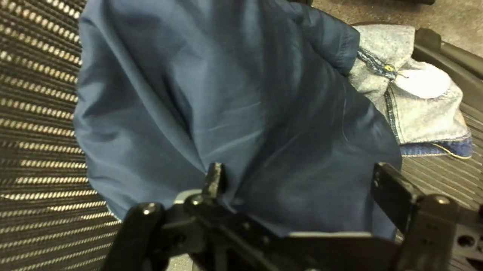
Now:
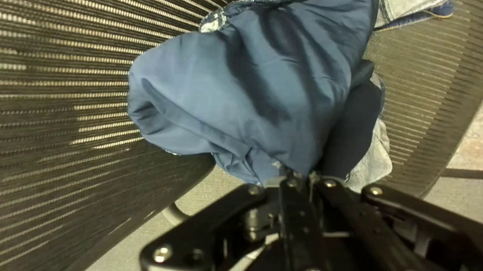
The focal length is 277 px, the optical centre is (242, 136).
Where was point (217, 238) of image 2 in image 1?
on the gripper
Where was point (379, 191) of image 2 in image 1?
on the gripper
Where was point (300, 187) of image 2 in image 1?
on the gripper
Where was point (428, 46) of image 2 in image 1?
[438, 184]
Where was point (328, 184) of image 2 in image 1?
on the gripper
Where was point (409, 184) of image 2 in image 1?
out of view
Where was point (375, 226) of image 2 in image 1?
on the gripper
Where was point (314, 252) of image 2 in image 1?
on the gripper
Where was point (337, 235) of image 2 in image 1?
on the gripper
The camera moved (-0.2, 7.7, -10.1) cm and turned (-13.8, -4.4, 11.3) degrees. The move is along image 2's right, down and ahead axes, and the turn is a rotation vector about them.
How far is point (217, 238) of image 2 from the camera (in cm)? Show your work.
Match in image 1: it moves with the camera, so can't triangulate
Depth ≈ 9.7 cm
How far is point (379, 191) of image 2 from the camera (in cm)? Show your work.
Match in image 1: it moves with the camera, so can't triangulate
Depth ≈ 11.8 cm
